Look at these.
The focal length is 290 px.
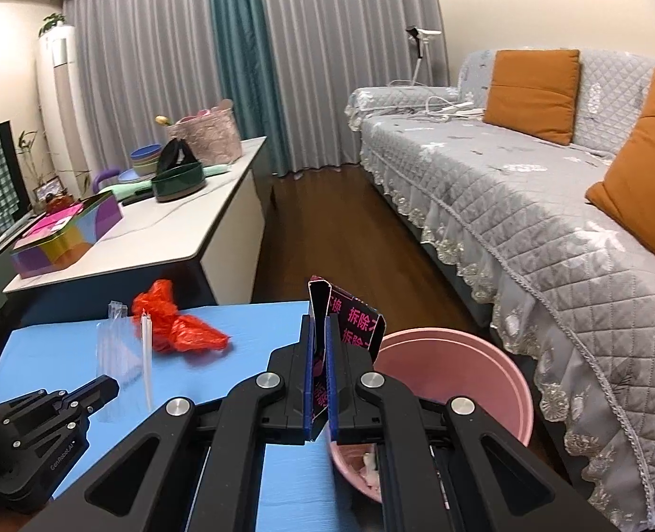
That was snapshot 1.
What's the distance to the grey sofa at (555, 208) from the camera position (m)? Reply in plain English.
Measured from the camera, the grey sofa at (555, 208) is 0.346 meters away.
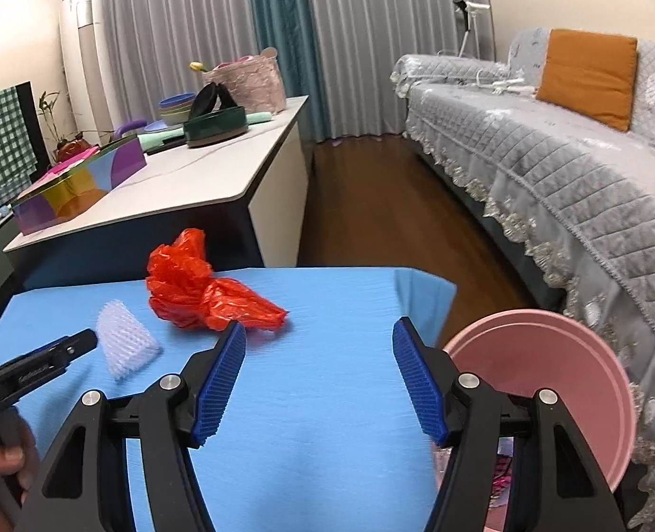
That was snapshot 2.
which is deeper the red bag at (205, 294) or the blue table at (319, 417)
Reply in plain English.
Ranking the red bag at (205, 294) and the blue table at (319, 417) by depth, the farther comes out as the red bag.
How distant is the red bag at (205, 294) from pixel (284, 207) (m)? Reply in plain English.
As the crow flies, pixel (284, 207) to the red bag at (205, 294) is 0.280 meters.
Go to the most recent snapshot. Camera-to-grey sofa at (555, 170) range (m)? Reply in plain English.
Looking through the camera, the grey sofa at (555, 170) is about 0.399 meters away.
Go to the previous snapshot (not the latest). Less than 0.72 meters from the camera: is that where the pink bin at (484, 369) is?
Yes
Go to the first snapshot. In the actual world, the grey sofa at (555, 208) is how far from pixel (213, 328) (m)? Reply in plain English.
As the crow flies, the grey sofa at (555, 208) to pixel (213, 328) is 0.533 meters.
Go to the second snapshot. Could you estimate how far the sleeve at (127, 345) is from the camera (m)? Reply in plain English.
The sleeve at (127, 345) has a depth from the camera of 0.226 meters.
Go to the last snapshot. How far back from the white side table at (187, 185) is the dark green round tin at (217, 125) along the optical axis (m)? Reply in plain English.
From the viewpoint, the dark green round tin at (217, 125) is farther than the white side table at (187, 185) by approximately 0.174 meters.
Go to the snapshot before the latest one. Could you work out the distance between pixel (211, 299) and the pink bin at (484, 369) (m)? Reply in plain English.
The distance separating pixel (211, 299) and the pink bin at (484, 369) is roughly 0.411 meters.
